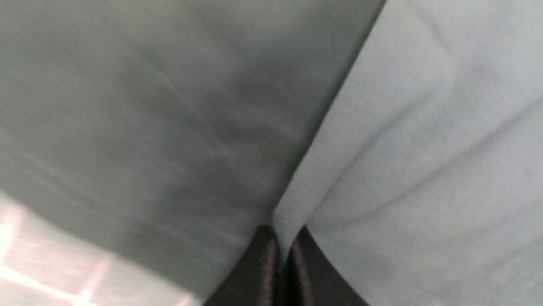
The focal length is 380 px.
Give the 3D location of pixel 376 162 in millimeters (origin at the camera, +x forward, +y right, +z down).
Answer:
(151, 41, 2)

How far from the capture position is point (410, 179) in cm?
15.6

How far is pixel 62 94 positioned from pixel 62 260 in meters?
0.08

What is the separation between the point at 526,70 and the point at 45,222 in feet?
0.65

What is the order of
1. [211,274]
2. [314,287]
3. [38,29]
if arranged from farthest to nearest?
[211,274] → [38,29] → [314,287]

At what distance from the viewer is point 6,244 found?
0.16 metres

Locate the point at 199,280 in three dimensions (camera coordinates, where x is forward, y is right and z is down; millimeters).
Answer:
(175, -34, 56)

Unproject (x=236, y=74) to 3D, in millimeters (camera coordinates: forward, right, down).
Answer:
(137, -13, -30)

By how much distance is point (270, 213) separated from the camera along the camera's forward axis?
0.16m

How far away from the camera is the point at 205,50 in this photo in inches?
5.24

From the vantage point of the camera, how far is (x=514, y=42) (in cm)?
13.7

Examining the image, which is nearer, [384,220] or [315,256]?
[315,256]

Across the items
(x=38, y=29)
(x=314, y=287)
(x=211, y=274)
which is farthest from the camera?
(x=211, y=274)

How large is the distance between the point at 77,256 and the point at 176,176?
6.0cm

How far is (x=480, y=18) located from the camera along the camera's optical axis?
0.13 meters

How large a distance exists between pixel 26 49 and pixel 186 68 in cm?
5.3

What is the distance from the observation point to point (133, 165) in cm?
15.0

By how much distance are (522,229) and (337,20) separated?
12.6cm

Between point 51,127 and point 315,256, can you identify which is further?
point 51,127

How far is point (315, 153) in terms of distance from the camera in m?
0.15

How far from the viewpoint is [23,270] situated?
0.17 metres

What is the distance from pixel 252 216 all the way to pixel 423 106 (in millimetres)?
81

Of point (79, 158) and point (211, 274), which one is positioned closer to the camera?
point (79, 158)
